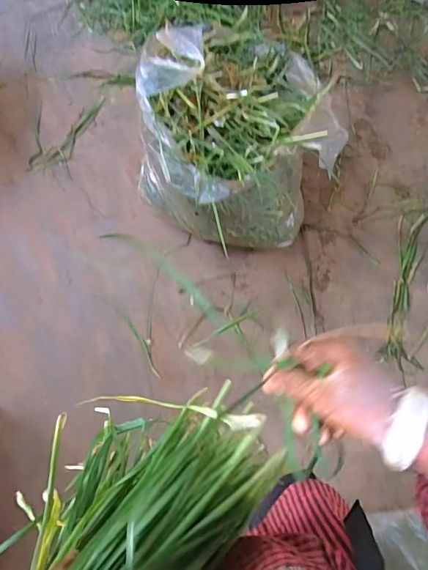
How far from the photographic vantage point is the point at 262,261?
1.353 meters

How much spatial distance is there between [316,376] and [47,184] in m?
1.410

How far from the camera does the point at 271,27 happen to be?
69.56 inches

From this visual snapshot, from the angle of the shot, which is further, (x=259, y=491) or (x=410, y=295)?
(x=410, y=295)

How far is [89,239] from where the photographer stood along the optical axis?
1.392 metres

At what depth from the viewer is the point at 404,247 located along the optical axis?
1.350m

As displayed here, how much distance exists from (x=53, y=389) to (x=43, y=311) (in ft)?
0.804

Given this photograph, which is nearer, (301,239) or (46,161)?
(301,239)

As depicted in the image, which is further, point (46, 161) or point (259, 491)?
point (46, 161)

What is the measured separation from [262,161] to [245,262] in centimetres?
38.4

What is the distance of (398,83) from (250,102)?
84.9 cm

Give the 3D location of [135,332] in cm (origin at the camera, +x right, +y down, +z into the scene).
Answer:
(-23.8, 14.4, 127.8)

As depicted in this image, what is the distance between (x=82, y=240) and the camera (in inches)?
54.86

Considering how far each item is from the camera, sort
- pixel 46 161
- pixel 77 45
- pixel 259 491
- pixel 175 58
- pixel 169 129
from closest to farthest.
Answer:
pixel 259 491 → pixel 169 129 → pixel 175 58 → pixel 46 161 → pixel 77 45

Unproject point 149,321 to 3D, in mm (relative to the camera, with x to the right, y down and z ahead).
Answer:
(-201, 112, 1297)

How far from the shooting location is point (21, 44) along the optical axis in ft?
5.939

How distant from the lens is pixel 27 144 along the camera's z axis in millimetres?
1576

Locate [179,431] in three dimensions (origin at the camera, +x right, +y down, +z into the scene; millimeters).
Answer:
(-37, 154, 443)

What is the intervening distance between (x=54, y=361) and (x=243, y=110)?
0.897m

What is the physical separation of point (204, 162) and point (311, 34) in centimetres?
107.3

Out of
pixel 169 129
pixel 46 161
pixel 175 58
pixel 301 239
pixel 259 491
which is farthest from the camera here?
pixel 46 161

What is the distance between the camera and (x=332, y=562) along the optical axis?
389mm

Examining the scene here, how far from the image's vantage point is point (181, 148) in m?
1.062
